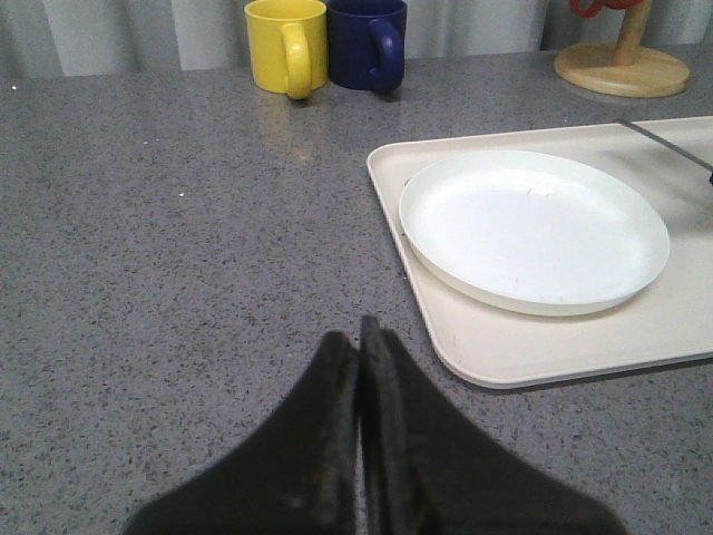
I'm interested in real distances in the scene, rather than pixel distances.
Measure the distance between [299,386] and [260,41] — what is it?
549mm

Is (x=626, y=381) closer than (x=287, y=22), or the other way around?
(x=626, y=381)

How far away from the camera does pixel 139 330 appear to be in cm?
33.2

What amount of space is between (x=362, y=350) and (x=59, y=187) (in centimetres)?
43.1

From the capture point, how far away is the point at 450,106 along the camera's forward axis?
0.585 metres

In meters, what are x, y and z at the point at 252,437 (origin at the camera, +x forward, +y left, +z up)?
(0.077, 0.015, -0.027)

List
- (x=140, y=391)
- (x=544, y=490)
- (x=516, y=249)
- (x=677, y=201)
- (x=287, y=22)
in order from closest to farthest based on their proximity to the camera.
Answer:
1. (x=544, y=490)
2. (x=140, y=391)
3. (x=516, y=249)
4. (x=677, y=201)
5. (x=287, y=22)

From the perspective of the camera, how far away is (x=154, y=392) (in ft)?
0.974

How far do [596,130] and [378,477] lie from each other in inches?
20.04

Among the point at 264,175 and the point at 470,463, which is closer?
the point at 470,463

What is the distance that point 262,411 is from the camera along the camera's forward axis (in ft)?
0.942

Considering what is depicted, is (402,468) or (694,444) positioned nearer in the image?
(402,468)

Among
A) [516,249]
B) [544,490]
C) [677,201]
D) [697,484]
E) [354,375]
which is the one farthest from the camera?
[677,201]

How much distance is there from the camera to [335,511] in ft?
0.205

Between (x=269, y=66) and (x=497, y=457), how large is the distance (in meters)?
0.575

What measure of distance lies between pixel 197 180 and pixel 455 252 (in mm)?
229

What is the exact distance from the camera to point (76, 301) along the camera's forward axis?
0.351m

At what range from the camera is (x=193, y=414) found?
11.28 inches

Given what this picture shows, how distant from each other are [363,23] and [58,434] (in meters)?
0.460

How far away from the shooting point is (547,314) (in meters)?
0.335

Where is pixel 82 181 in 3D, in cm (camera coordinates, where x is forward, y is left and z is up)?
(46.6, 23.2, 5.2)

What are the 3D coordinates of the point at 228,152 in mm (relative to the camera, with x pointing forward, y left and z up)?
(506, 119, 84)

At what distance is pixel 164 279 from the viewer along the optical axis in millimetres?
368
